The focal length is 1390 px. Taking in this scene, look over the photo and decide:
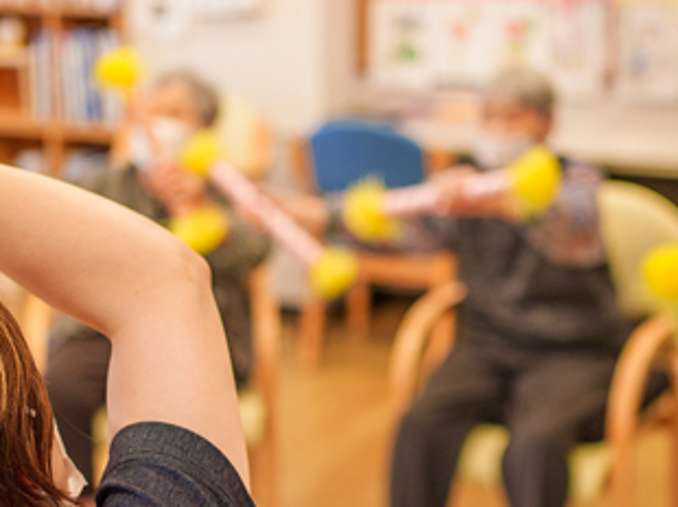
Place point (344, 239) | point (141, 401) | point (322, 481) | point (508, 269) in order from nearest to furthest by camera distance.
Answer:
point (141, 401)
point (508, 269)
point (322, 481)
point (344, 239)

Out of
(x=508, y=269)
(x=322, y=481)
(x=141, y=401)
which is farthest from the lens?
(x=322, y=481)

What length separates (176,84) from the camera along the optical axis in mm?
3080

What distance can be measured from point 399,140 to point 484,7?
90cm

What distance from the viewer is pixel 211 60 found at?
510cm

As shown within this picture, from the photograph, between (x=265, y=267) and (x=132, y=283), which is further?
(x=265, y=267)

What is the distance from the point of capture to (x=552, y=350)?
2.87m

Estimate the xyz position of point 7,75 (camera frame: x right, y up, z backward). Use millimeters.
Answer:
(-1388, 745, -5855)

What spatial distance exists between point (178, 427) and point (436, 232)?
7.28 feet

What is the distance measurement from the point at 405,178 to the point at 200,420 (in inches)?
138

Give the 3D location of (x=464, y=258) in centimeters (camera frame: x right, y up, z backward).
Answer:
(27, -1, -296)

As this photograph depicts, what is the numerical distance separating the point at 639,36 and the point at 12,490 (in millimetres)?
4098

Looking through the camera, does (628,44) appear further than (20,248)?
Yes

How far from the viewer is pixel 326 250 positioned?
3.04 m

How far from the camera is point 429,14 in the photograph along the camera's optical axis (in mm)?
5001

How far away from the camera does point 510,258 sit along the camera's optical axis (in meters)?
2.91

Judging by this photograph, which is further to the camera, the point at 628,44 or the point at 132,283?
the point at 628,44

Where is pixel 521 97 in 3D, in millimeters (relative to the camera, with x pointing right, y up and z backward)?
(374, 319, -2887)

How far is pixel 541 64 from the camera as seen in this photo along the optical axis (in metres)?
4.80

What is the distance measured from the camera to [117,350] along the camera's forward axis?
829 millimetres

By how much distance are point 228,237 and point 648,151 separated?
80.3 inches

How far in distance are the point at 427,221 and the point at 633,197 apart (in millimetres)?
432

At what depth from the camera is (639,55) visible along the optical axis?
15.1 feet
